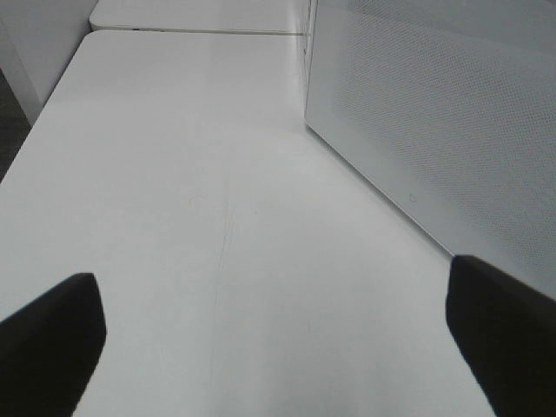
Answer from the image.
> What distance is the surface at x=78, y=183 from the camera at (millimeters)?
479
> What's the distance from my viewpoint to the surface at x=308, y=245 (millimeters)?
433
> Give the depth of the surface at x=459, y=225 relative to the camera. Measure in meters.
0.402
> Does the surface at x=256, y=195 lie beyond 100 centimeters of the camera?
No.
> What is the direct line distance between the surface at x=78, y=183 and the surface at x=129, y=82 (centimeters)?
19.4
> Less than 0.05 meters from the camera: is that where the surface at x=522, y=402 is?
No.
